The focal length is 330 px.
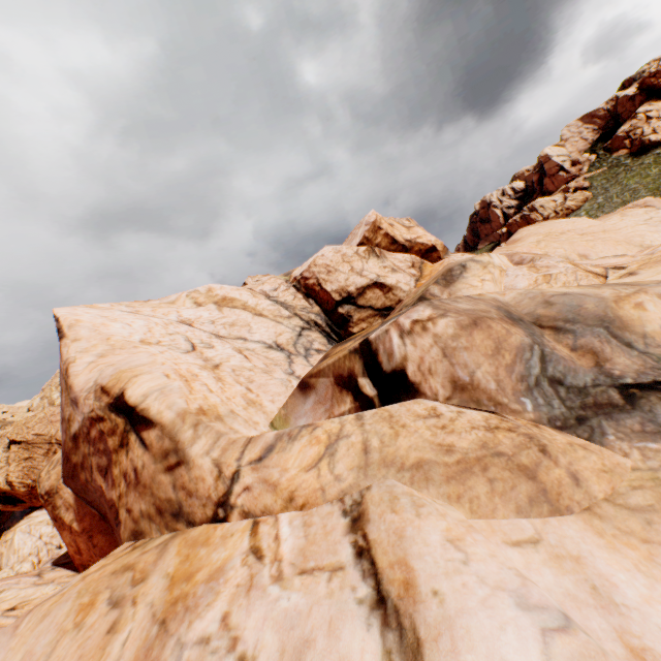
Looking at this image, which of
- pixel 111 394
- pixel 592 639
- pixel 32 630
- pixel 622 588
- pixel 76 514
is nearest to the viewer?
pixel 592 639

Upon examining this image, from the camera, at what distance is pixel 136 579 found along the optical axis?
596cm

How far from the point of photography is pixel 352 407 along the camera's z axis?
8.52m

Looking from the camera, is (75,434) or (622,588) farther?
(75,434)

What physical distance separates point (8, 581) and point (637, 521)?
28.7 metres

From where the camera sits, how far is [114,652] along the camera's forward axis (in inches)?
187

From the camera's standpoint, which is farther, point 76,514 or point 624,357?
point 76,514

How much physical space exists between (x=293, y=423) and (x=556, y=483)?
6.10 metres

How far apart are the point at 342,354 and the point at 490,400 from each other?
379 cm

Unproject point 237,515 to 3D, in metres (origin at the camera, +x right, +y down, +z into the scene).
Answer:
(-1.90, 3.77, 6.73)

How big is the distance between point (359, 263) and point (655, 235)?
62.2 ft

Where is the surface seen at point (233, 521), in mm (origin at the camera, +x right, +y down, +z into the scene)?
(-1968, 3883, 6734)

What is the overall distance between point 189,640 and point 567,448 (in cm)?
702

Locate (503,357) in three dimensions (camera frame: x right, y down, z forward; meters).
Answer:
(4.22, 0.67, 8.06)

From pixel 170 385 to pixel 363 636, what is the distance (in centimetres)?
745

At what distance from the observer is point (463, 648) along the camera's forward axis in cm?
331

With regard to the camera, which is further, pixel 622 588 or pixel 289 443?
pixel 289 443

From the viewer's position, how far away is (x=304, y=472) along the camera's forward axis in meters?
6.71

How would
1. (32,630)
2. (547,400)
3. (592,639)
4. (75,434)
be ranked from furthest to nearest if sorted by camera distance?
(75,434)
(547,400)
(32,630)
(592,639)

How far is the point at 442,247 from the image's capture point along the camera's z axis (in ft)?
84.0

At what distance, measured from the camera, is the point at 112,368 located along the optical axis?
9.77 metres

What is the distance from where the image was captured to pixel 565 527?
557 cm

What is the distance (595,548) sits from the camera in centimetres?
512
